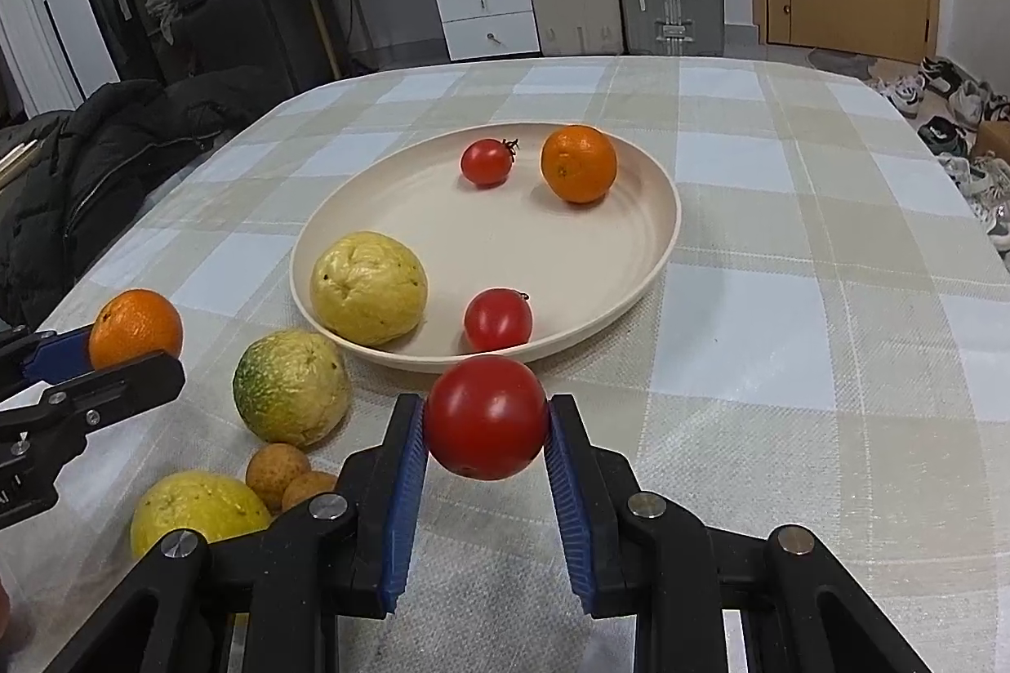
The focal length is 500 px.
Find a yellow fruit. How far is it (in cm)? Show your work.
Pixel: (369, 287)
Edge pixels: (310, 279), (427, 299)
Span in pixels = sqrt((427 - 310)**2 + (299 - 279)**2) = 119 px
Actual span ~ 4.8 cm
Depth = focal length * actual span / span in pixels = 500 * 4.8 / 119 = 20.2 cm
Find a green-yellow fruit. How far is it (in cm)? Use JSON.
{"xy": [291, 389], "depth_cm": 16.3}
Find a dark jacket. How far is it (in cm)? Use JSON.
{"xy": [126, 150], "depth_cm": 64.0}
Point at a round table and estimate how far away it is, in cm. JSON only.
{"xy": [829, 346], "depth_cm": 17.3}
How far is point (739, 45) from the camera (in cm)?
184.7
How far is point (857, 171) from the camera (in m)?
0.259
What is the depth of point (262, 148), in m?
0.466
